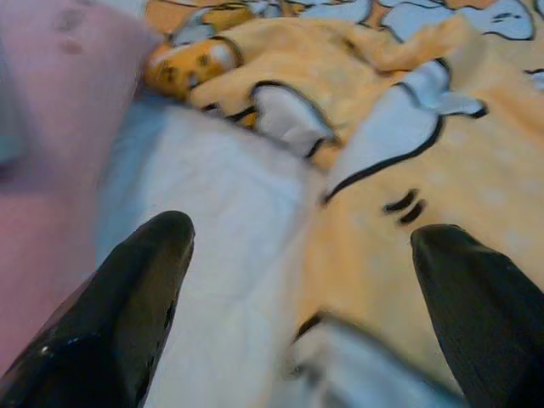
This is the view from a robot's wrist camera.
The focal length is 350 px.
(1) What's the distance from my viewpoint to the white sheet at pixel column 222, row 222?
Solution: It's about 245 mm away.
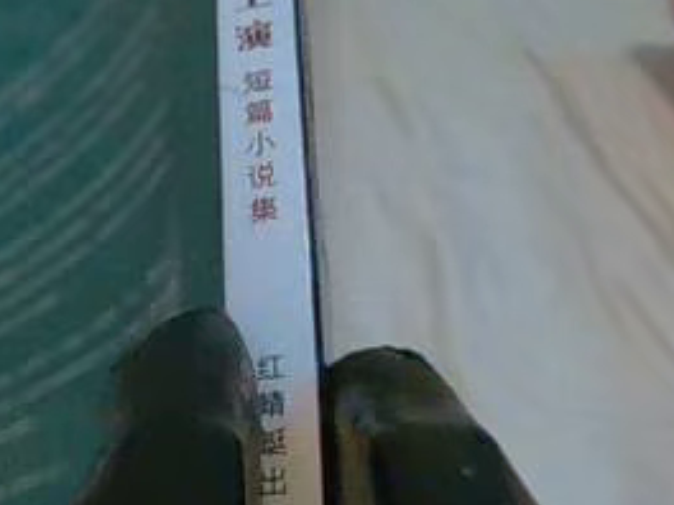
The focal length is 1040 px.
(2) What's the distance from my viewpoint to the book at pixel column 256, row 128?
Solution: It's about 112 mm away.
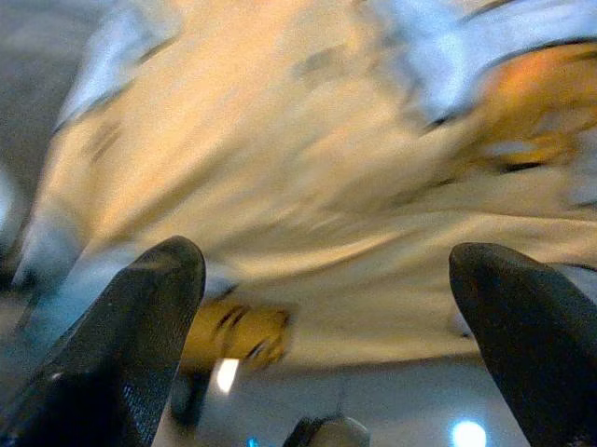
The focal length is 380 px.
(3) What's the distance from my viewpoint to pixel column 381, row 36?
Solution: It's about 311 mm away.
